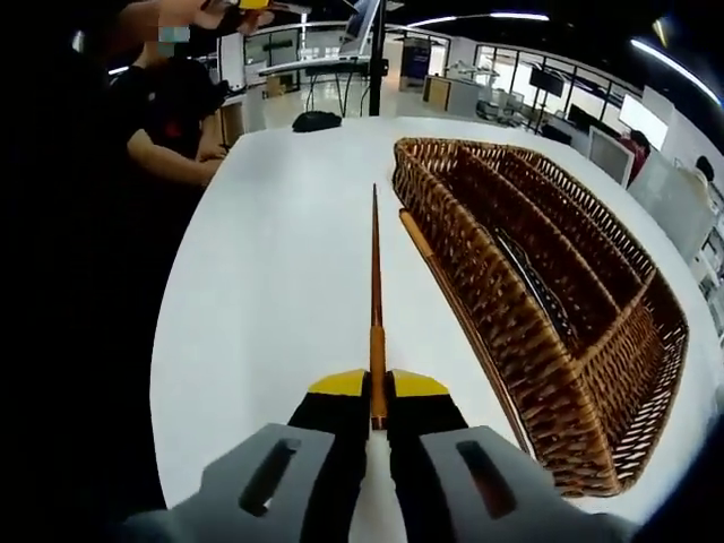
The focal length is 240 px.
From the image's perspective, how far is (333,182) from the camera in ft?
0.85

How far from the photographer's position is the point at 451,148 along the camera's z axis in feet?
0.83

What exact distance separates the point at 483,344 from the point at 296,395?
11.5 centimetres

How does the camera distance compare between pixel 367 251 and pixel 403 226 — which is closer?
pixel 367 251

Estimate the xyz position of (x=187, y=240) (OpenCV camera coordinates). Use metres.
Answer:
(-0.193, -0.025, 0.188)

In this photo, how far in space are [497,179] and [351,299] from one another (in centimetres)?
18.0

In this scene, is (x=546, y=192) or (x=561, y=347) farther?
(x=546, y=192)

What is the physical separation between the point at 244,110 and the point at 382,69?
4.832 ft

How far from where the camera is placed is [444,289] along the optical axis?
165mm

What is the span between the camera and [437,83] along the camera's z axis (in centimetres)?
389.1

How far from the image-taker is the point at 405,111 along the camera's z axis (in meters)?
3.63

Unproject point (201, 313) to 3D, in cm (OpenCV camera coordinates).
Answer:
(-12.0, 3.4, 13.1)

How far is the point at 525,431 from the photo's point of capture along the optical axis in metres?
0.09

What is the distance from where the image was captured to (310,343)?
12.9 centimetres

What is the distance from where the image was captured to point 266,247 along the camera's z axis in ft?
0.59

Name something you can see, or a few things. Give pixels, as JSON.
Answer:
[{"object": "wicker tray", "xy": [589, 373]}]

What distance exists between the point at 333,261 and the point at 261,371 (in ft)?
0.31

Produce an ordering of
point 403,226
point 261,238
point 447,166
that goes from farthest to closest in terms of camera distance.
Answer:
point 447,166, point 403,226, point 261,238
